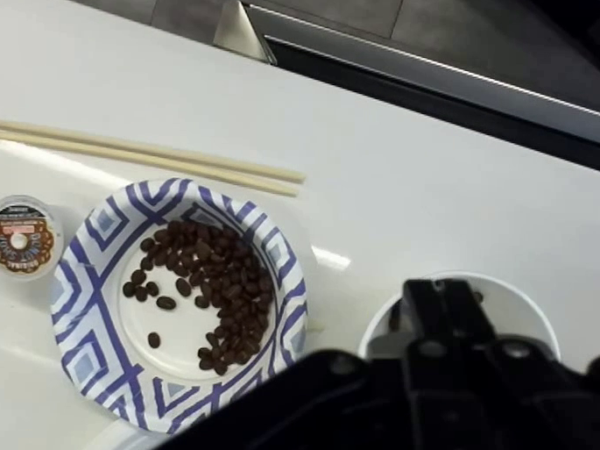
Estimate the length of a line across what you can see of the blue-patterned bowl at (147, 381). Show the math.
Real size: about 15.2 cm
Edges: (62, 364), (279, 231)
Apparent size = sqrt((279 - 62)^2 + (364 - 231)^2) = 255 px
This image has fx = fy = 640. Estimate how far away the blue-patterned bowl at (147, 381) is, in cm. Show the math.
Depth = focal length * real size / apparent size = 640 * 15.2 / 255 = 38.1 cm
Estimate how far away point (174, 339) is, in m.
0.41
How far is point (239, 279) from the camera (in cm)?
39.1
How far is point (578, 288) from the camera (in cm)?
38.2
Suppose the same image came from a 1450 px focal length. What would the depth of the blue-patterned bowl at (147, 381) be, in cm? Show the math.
Depth = focal length * real size / apparent size = 1450 * 15.2 / 255 = 86.4 cm
